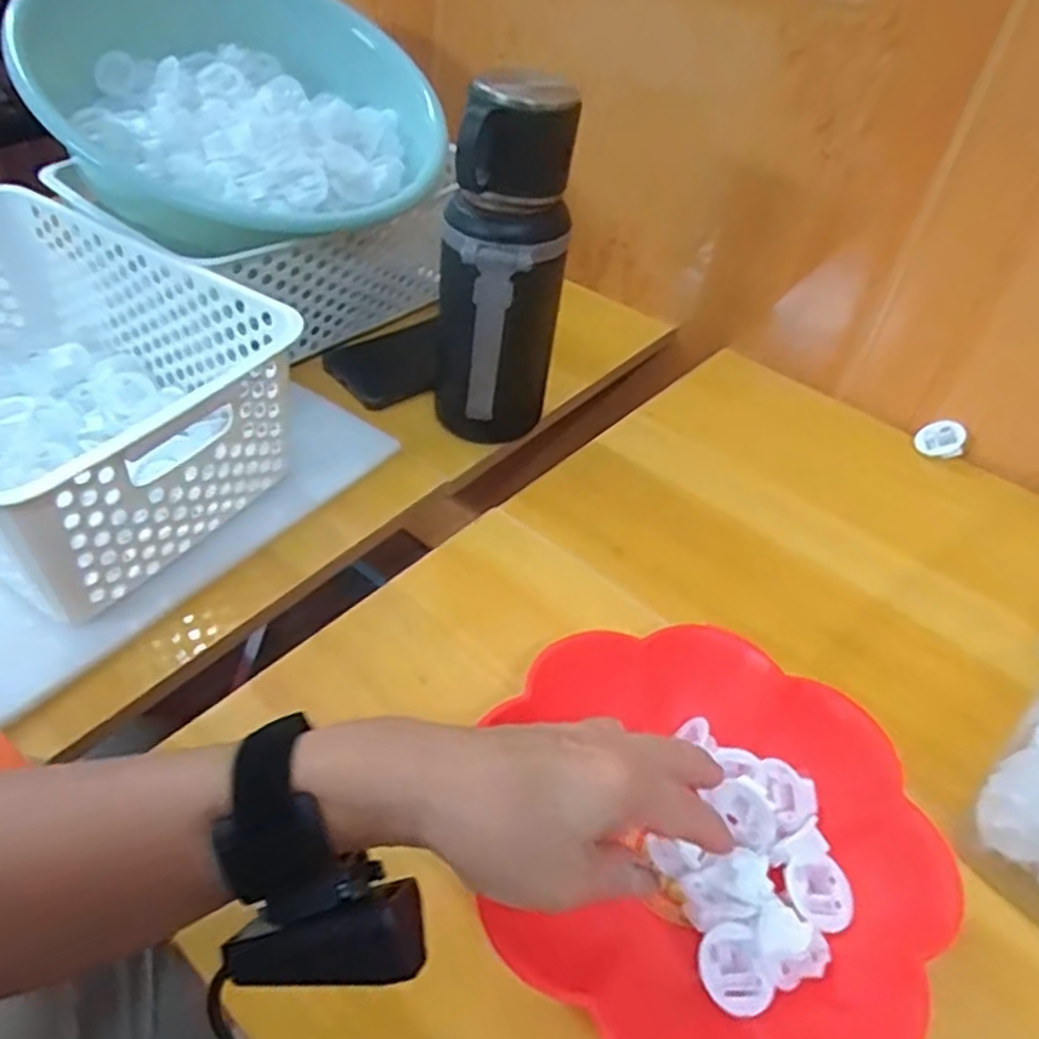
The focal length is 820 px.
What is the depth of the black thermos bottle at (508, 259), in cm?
53.2
